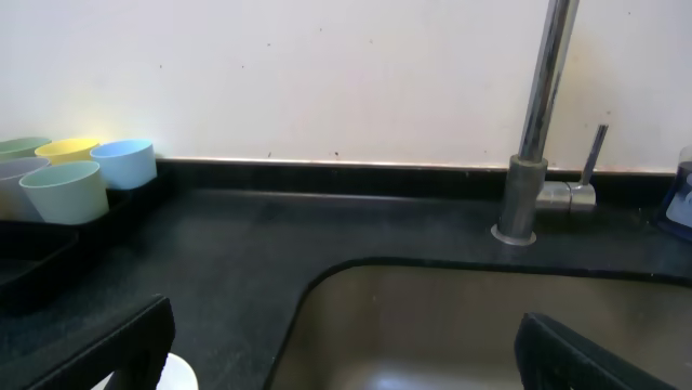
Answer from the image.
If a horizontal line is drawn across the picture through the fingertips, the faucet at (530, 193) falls above it.
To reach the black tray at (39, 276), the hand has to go left.
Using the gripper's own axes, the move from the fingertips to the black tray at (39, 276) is 0.286m left, 0.144m down and 0.173m forward.
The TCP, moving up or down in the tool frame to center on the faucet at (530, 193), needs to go 0.102m down.
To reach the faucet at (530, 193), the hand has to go right.
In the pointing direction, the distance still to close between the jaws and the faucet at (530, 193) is 0.269m.
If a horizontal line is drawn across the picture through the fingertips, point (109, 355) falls below it.
